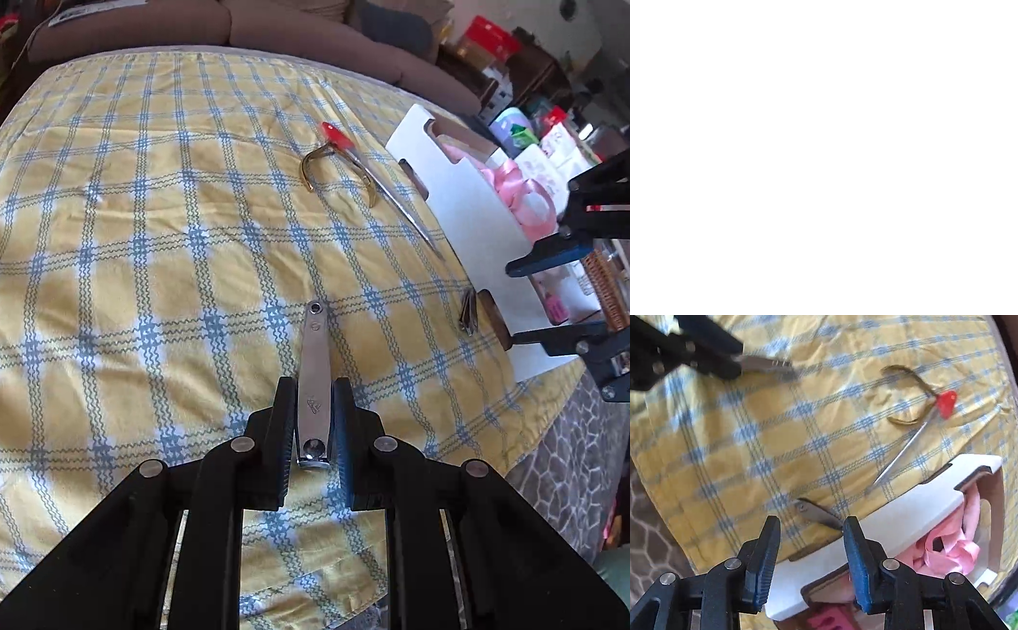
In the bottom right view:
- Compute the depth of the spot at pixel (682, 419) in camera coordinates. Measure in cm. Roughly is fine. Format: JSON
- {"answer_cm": 14}
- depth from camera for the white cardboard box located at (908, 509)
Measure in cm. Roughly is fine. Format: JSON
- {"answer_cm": 18}
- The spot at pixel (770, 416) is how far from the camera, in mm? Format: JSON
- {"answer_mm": 168}
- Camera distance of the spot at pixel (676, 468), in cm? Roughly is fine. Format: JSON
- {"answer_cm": 15}
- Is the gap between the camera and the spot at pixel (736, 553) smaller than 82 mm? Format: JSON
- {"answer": false}
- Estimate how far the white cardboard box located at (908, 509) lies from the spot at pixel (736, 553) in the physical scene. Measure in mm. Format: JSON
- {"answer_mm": 150}
